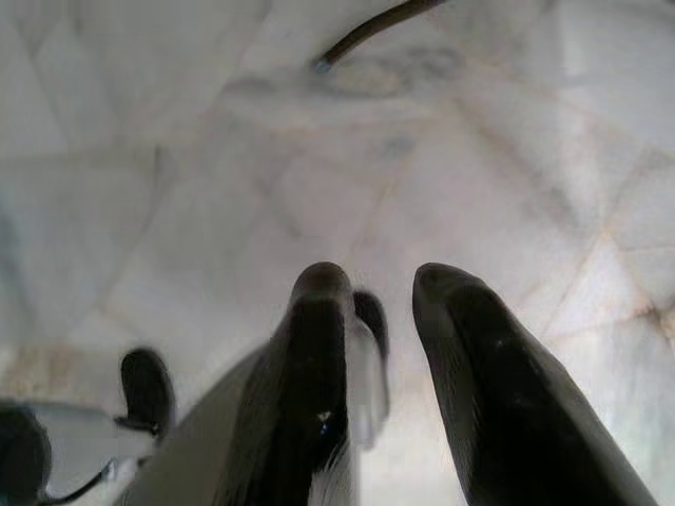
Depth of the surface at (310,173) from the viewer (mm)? 686
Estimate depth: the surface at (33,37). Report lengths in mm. 857
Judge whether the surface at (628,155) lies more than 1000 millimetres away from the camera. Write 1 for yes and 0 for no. 0
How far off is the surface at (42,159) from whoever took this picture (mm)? 816
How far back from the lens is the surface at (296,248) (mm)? 681
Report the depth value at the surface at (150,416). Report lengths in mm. 653
